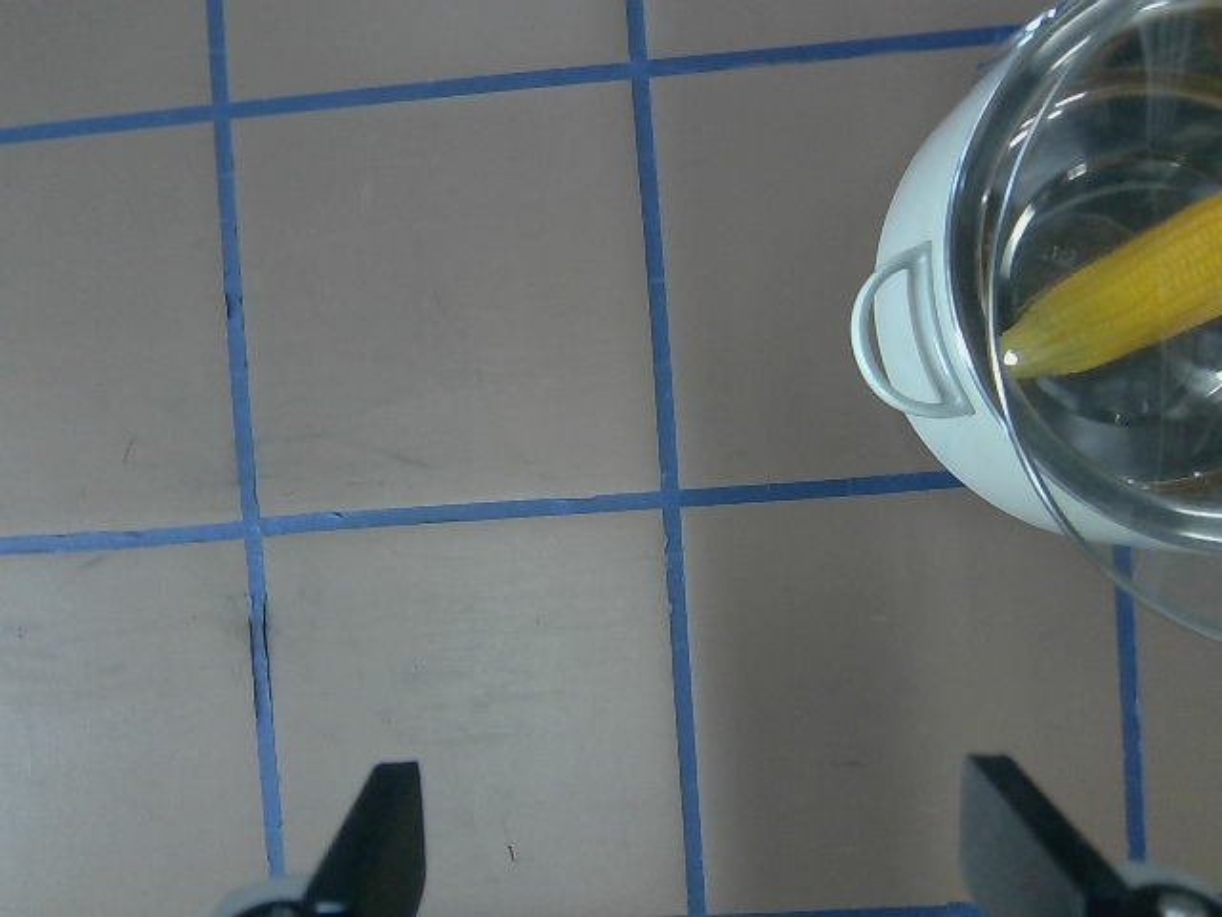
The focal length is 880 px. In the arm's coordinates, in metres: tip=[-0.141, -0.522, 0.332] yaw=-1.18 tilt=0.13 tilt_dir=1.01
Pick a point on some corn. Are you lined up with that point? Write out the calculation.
Corn: at (1156, 287)
Spot straight below the gripper: (683, 563)
Error right in the picture ≈ 0.206 m
Error up in the picture ≈ 0.132 m
Picture right, in the arm's axes = (cos(yaw), sin(yaw)) = (cos(-1.18), sin(-1.18)) = (0.381, -0.925)
Picture up, in the arm's axes = (-sin(yaw), cos(yaw)) = (0.925, 0.381)
Move = error right × picture right + error up × picture up = 0.206 × (0.381, -0.925) + 0.132 × (0.925, 0.381) = (0.201, -0.140) m
New position = tip + move = (-0.141, -0.522) + (0.201, -0.140) = (0.060, -0.662) m
Distance to move = √(0.201² + (-0.140)²) = 0.245 m
Lined up (within 0.02 m)? 0.245 ≥ 0.02, so no
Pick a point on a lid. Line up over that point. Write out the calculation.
Lid: at (1096, 228)
Spot straight below the gripper: (683, 563)
Error right in the picture ≈ 0.203 m
Error up in the picture ≈ 0.170 m
Picture right, in the arm's axes = (cos(yaw), sin(yaw)) = (cos(-1.18), sin(-1.18)) = (0.381, -0.925)
Picture up, in the arm's axes = (-sin(yaw), cos(yaw)) = (0.925, 0.381)
Move = error right × picture right + error up × picture up = 0.203 × (0.381, -0.925) + 0.170 × (0.925, 0.381) = (0.235, -0.123) m
New position = tip + move = (-0.141, -0.522) + (0.235, -0.123) = (0.094, -0.645) m
Distance to move = √(0.235² + (-0.123)²) = 0.265 m
Lined up before the move (within 0.02 m)? 0.265 ≥ 0.02, so no
